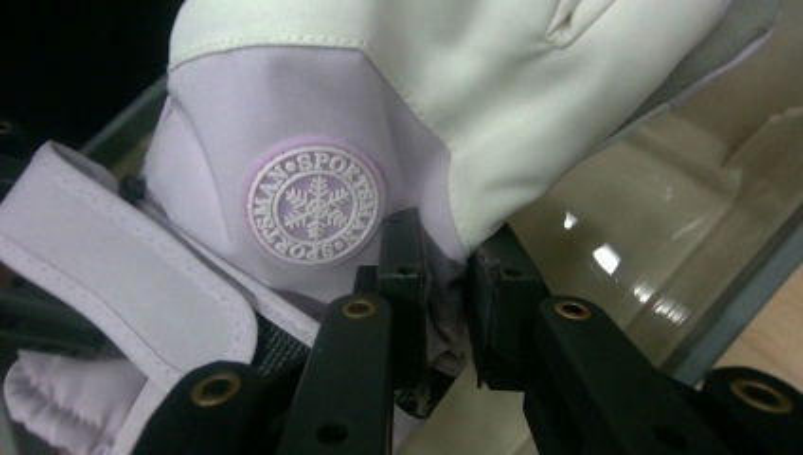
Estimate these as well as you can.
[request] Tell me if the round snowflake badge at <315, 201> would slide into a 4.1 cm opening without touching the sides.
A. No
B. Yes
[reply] B.
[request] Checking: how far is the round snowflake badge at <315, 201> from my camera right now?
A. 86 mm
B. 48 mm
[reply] A.
